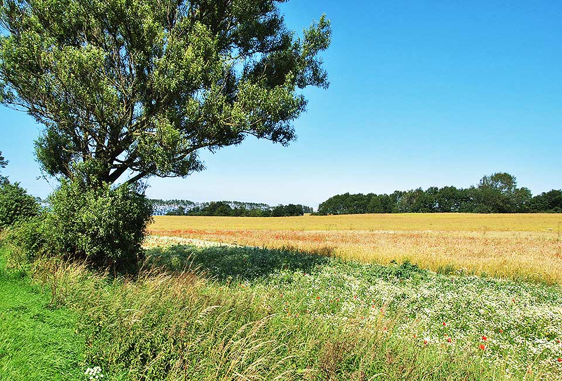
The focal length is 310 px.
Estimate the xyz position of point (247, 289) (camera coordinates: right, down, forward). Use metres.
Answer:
(-0.85, 2.53, 7.95)

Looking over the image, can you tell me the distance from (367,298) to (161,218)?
6005 centimetres

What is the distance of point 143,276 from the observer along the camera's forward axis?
855 cm

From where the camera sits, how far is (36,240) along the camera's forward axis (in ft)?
28.7

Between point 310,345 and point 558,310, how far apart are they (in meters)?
6.84

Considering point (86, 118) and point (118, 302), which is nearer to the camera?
point (118, 302)

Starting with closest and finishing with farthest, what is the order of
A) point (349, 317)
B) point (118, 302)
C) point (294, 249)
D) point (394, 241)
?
point (118, 302), point (349, 317), point (294, 249), point (394, 241)

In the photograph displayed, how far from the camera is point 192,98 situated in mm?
8883

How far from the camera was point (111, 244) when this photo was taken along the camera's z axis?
8711mm

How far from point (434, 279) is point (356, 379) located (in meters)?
8.15

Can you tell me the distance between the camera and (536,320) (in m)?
6.78

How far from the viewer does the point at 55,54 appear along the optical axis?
8.38 metres

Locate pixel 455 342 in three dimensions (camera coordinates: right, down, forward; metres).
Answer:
(3.16, 2.75, 5.62)

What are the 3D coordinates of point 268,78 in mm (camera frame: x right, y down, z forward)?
(-430, -3810, 10570)

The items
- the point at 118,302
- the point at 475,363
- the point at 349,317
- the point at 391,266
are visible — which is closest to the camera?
the point at 475,363

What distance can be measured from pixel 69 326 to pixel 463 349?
655 cm

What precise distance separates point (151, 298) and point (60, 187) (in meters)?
5.56

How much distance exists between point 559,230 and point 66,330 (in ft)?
154

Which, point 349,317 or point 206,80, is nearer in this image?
point 349,317

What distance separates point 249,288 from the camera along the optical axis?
815 cm

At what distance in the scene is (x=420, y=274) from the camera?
1109cm

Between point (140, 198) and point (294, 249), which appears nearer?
point (140, 198)

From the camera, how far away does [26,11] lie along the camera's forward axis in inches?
373
